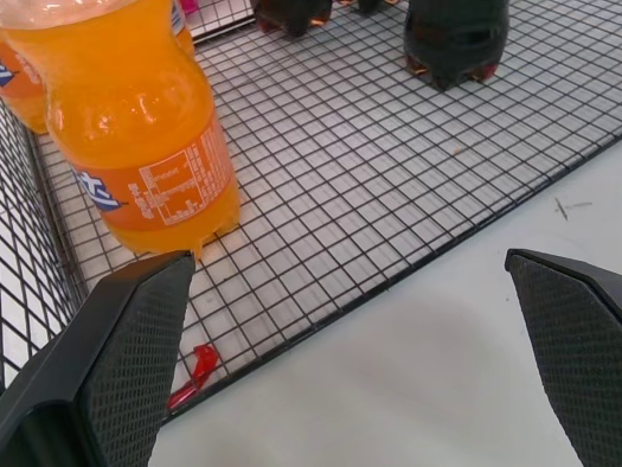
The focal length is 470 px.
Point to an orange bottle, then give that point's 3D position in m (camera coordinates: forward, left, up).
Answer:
[129,112], at (0.156, 0.061, 0.041)

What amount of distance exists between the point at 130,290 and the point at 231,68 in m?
0.272

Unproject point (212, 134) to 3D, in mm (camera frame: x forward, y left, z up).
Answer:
(181, 39, 39)

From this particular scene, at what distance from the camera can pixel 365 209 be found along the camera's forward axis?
225 millimetres

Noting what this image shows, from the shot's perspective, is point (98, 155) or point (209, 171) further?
point (209, 171)

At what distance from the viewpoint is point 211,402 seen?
6.86 inches

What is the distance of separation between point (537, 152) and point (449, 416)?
144 millimetres

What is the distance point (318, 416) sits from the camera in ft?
0.546

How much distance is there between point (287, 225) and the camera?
225mm

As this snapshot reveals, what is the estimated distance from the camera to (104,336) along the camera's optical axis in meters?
0.066

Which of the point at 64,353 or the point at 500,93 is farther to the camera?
the point at 500,93

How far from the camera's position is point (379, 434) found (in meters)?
0.160

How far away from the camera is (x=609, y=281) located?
0.077 m

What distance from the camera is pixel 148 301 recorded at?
79 millimetres

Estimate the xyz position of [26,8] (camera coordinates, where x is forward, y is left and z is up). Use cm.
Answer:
(12.9, 8.1, 6.4)

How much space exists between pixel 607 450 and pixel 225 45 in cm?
33.5

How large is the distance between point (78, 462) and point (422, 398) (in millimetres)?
129
